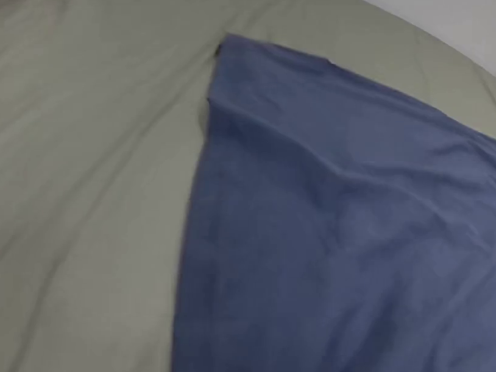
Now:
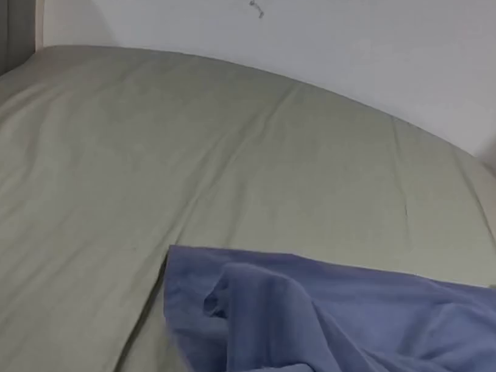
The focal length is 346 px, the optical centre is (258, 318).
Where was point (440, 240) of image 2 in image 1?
[463, 116]
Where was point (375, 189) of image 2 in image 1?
[399, 65]
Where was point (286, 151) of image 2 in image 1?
[313, 22]
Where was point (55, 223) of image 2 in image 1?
[89, 43]
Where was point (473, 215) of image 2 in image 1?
[493, 113]
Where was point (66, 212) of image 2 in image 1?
[100, 37]
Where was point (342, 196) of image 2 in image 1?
[368, 60]
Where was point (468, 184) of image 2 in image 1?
[489, 92]
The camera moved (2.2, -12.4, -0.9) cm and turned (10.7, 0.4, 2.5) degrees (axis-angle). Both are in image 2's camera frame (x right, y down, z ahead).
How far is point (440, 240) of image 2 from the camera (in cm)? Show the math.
In image 1: (463, 116)
Lens distortion: too large to triangulate
Estimated depth ≈ 48.5 cm
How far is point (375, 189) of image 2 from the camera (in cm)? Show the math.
In image 1: (399, 65)
Lens distortion: too large to triangulate
Estimated depth ≈ 51.0 cm
